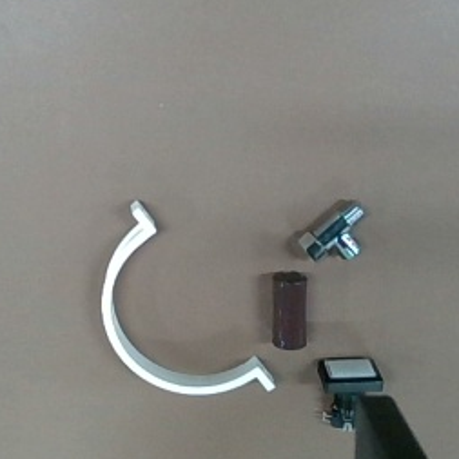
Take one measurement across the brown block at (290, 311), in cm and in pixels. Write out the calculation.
Real size ≈ 6.5 cm
Opposite edges: (290, 273), (290, 349)
Size in pixels = 349 − 273 = 76 px
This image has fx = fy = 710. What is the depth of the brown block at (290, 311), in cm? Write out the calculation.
Depth = focal length × real size / size in pixels = 710 × 6.5 / 76 = 60.7 cm
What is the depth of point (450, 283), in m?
0.62
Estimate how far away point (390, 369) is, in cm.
63.0
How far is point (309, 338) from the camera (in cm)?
62.1
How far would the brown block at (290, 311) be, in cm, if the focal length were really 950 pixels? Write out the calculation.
Depth = focal length × real size / size in pixels = 950 × 6.5 / 76 = 81.2 cm
